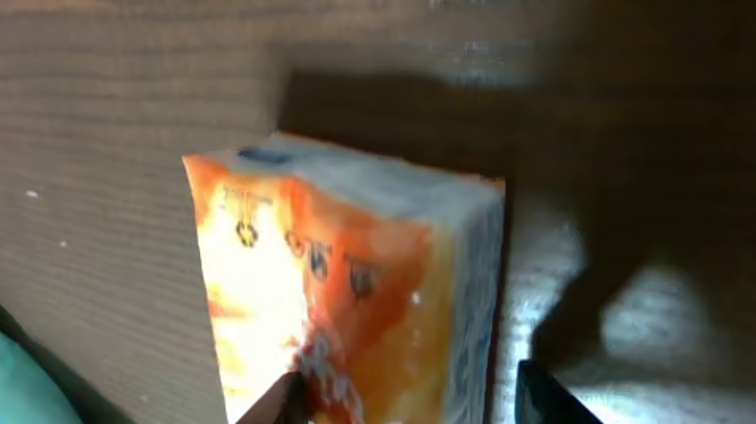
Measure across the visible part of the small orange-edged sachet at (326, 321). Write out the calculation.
True span: about 5.3 cm
Opposite edges: (210, 317), (489, 328)
Span in pixels = sqrt((489 - 210)^2 + (328 - 317)^2) = 279 px
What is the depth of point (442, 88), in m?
0.09
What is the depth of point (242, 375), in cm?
10.2
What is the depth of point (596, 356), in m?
0.09
